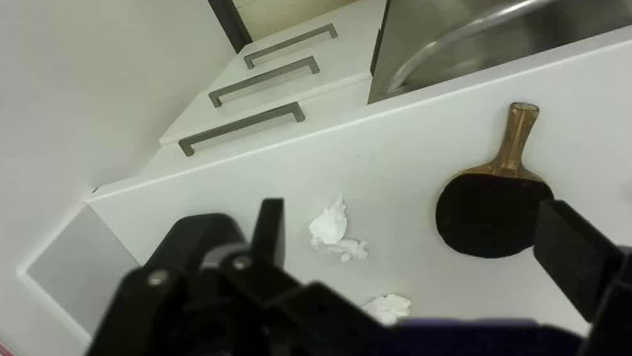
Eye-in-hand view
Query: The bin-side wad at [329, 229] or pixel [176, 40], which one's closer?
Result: the bin-side wad at [329, 229]
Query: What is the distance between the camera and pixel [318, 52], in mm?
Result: 1015 mm
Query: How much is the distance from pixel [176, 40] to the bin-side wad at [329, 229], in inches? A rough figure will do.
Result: 26 in
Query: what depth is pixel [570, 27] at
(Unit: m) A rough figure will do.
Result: 0.55 m
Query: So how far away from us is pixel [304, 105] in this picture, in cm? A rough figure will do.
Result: 80 cm
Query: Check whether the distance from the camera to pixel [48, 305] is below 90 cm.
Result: yes
